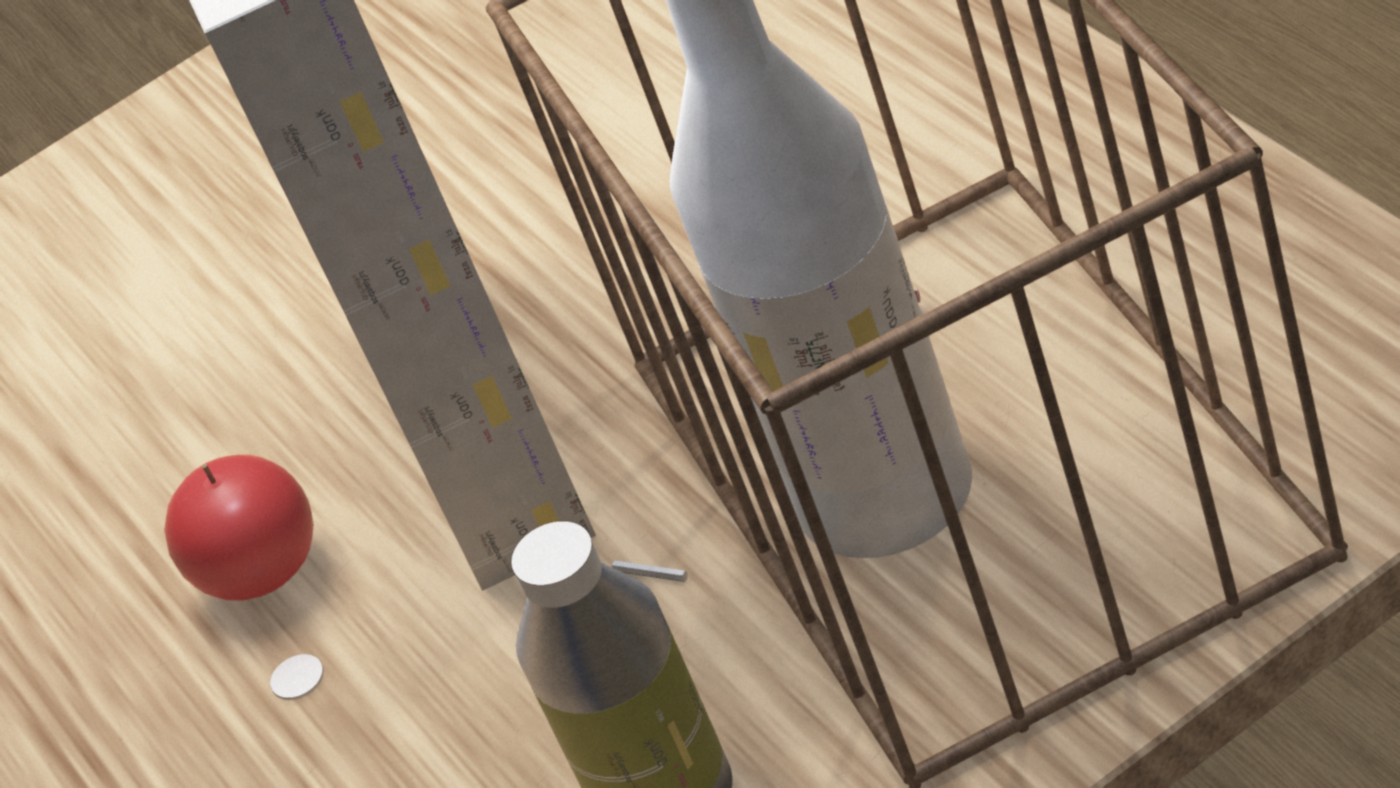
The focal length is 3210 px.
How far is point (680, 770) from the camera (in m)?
1.213
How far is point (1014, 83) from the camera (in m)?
1.355
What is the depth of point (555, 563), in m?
1.157
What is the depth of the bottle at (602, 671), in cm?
118.5
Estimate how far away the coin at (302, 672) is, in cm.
134.2
